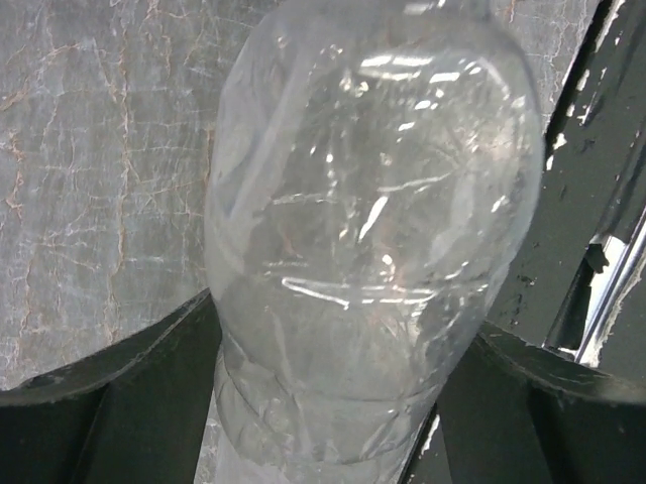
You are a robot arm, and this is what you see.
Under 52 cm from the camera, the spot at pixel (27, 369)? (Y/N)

Y

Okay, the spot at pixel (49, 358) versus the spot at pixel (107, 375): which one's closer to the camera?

The spot at pixel (107, 375)

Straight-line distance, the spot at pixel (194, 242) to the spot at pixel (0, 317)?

Approx. 13.1 cm

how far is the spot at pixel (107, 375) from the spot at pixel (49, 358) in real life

Approx. 23.3 cm

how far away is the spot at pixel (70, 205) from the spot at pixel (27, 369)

Approx. 10.6 cm

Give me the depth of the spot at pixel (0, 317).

Approx. 26.5 cm

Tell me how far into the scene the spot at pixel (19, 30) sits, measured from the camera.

Approx. 24.5 cm

